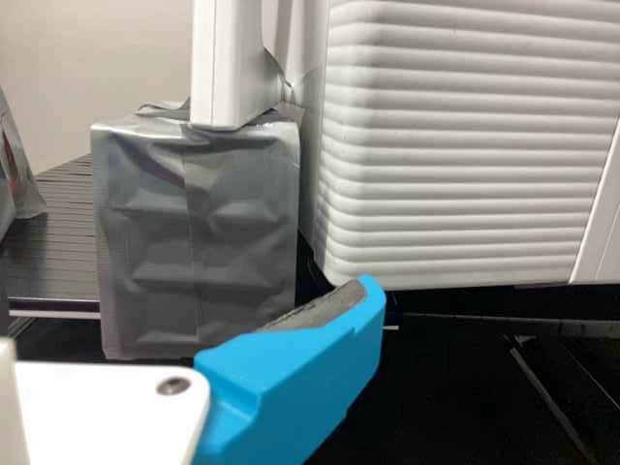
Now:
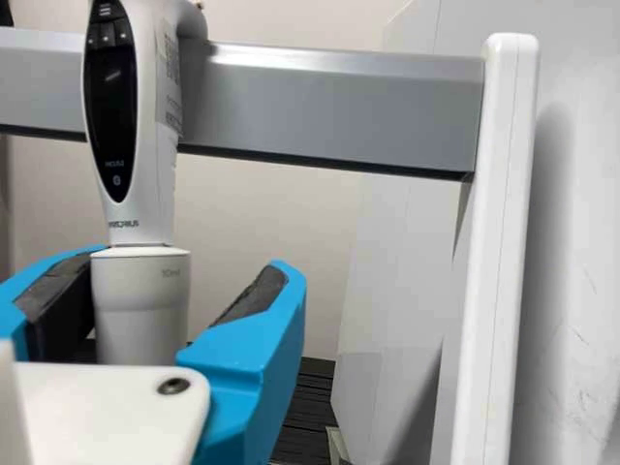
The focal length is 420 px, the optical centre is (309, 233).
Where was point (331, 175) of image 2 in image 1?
out of view
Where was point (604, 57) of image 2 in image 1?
out of view
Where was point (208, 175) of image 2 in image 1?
out of view
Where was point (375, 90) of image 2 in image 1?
out of view
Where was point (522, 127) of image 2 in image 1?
out of view
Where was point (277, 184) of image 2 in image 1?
out of view
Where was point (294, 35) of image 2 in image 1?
out of view
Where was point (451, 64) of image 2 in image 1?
out of view
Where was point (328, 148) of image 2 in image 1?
out of view
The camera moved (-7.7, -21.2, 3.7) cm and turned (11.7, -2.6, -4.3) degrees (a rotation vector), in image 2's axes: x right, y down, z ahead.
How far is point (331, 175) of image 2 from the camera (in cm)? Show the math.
Match in image 1: out of view, so can't triangulate
Estimated depth ≈ 88.1 cm
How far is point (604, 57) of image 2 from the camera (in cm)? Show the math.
Match in image 1: out of view, so can't triangulate
Estimated depth ≈ 16.7 cm
